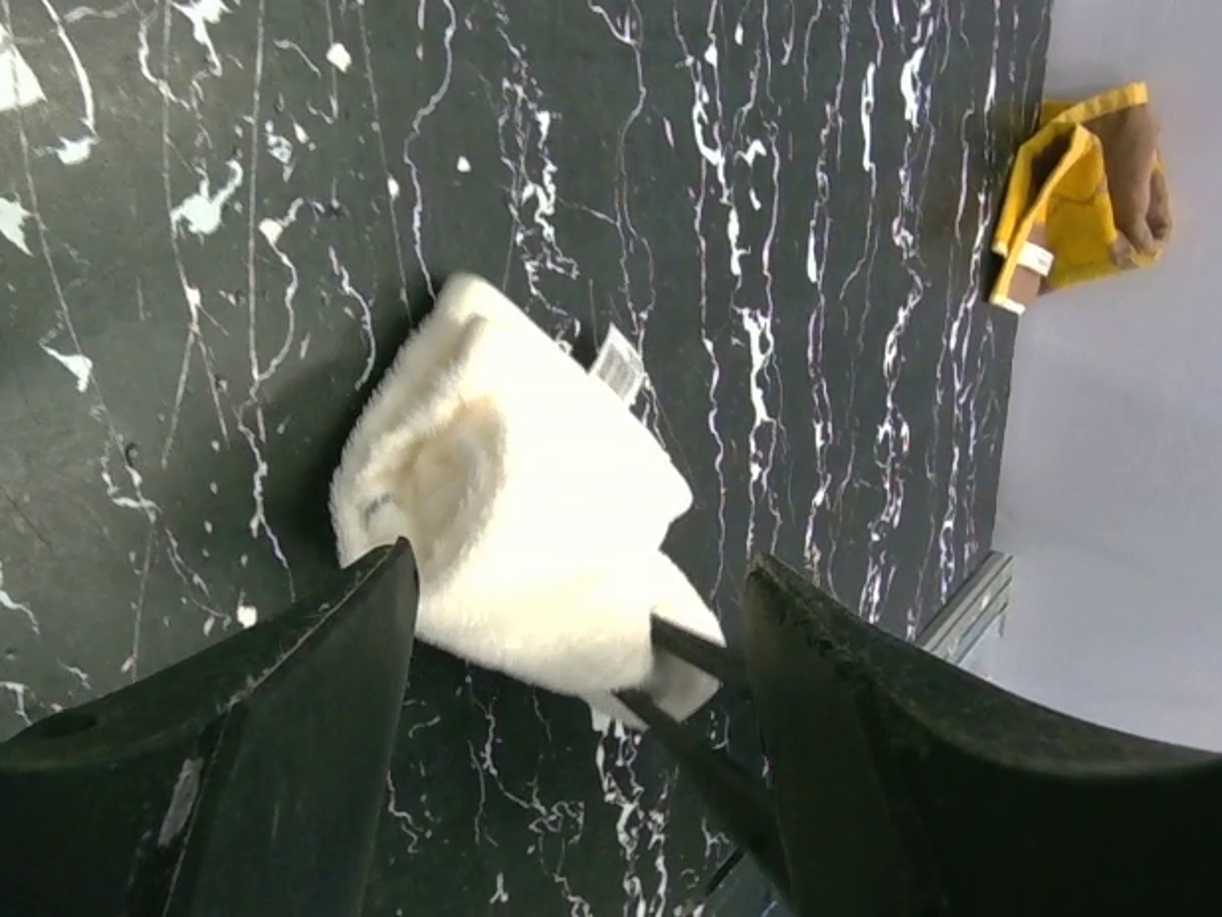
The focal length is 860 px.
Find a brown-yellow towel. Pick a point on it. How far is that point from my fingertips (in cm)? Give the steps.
Where the fingertips would meet: at (573, 558), depth ≈ 14.9 cm
Brown-yellow towel: at (1086, 212), depth ≈ 62.7 cm
Ahead = object depth - fingertip depth = 62.7 - 14.9 = 47.8 cm
Right of the fingertips ≈ 37.2 cm
Down from the fingertips ≈ -19.4 cm
Total distance = √(ahead² + right² + down²) = √(47.8² + 37.2² + (-19.4)²) = 63.6 cm
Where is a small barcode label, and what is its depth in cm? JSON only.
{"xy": [626, 361], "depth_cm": 33.6}
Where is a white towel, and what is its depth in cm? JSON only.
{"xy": [504, 466], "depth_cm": 24.1}
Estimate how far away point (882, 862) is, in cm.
7.7
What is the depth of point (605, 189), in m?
0.31
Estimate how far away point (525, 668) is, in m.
0.26
